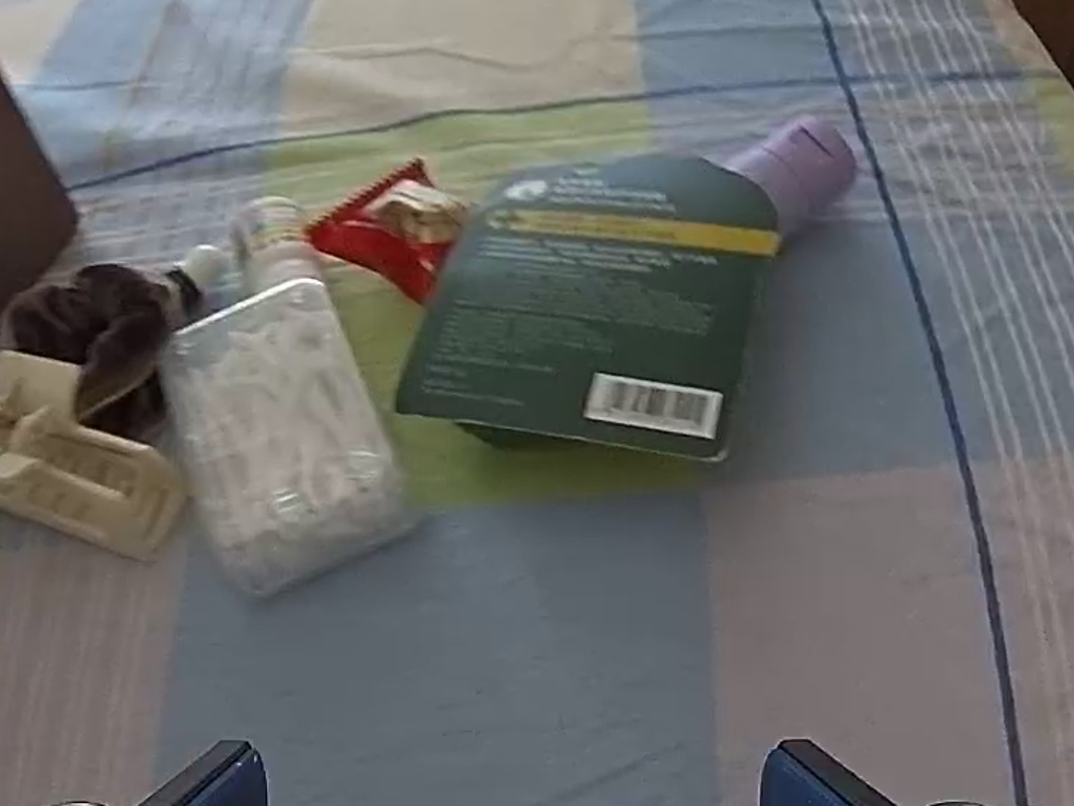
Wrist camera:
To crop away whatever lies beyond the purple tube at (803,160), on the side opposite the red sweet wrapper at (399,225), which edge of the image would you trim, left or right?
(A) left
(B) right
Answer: B
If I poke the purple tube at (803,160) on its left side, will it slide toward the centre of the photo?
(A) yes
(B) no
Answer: B
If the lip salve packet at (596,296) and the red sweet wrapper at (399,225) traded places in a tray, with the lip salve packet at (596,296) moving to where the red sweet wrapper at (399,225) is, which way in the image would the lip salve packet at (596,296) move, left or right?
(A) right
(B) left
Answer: B
